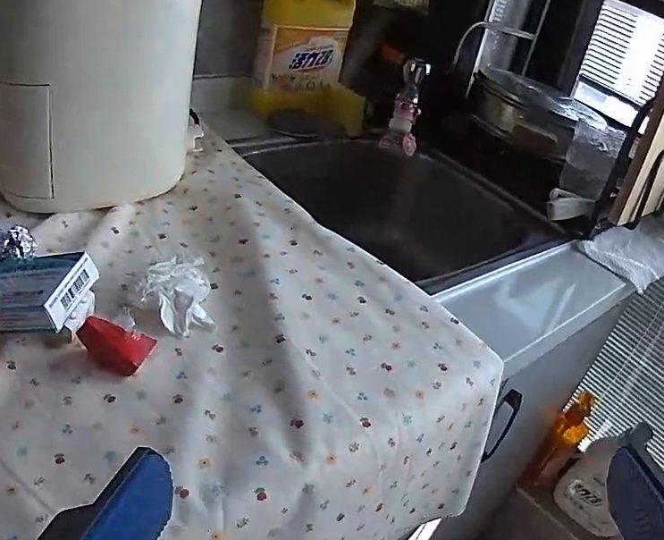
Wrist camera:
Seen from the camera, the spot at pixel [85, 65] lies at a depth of 0.409 m.
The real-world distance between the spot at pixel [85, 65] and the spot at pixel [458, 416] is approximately 0.417 m.
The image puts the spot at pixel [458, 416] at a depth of 0.400 m.
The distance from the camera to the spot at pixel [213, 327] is 0.400 m.
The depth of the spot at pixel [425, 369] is 0.399 m.
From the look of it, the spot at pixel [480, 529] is 1.034 m from the camera.
